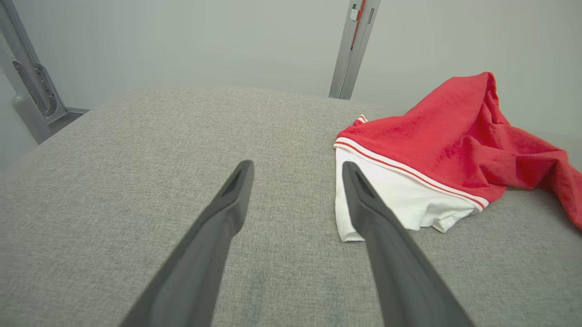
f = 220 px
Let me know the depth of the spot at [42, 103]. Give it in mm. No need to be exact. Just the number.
729
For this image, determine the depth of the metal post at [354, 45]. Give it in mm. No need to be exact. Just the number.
628
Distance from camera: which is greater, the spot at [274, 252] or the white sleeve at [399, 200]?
white sleeve at [399, 200]
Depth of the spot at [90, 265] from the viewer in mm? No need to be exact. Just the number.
145
